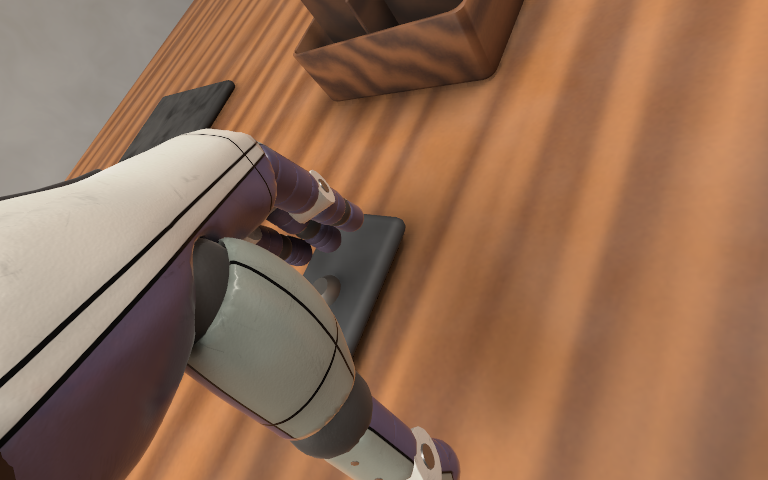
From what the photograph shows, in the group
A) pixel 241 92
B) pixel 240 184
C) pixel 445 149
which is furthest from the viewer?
pixel 241 92

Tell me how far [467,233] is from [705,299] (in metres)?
0.11

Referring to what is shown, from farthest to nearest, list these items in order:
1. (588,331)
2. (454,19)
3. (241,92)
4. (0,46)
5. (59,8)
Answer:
1. (59,8)
2. (0,46)
3. (241,92)
4. (454,19)
5. (588,331)

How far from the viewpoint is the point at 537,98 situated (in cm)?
25.1

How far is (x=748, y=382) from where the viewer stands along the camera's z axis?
5.56 inches

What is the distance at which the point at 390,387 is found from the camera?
213 mm

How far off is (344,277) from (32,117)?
12.982 ft

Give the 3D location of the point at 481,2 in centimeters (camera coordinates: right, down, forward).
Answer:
(5.9, -14.4, 25.5)

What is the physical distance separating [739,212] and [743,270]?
25 millimetres

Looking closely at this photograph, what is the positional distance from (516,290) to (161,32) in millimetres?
4441

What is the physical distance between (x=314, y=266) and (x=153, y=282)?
0.20 m

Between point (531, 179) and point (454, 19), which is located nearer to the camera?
point (531, 179)

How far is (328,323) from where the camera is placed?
0.09 m

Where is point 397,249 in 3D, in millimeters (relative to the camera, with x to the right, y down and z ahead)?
(8, 6, 255)

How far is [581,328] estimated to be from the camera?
0.582ft

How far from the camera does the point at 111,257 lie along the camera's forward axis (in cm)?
6.1

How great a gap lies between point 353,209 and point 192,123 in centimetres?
41.0

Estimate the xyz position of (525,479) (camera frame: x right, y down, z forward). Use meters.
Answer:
(0.055, 0.092, 0.163)

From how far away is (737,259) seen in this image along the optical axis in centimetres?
15.9

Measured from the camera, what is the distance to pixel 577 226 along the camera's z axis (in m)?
0.20

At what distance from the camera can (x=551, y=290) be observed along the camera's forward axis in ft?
0.63

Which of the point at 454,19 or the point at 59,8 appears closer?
the point at 454,19

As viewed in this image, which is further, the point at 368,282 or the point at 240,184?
the point at 368,282
